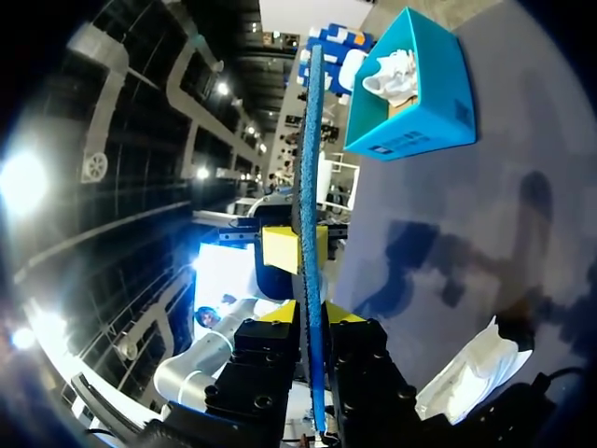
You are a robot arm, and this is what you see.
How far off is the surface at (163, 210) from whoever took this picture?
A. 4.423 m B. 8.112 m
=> A
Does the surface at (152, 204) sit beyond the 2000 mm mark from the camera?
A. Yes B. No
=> A
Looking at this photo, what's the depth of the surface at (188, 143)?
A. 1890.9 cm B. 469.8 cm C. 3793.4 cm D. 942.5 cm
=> B
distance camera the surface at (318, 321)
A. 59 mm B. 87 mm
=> B
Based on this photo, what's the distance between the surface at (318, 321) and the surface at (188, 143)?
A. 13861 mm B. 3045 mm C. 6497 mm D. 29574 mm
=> C
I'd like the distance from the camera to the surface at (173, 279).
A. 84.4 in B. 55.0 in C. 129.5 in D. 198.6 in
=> D
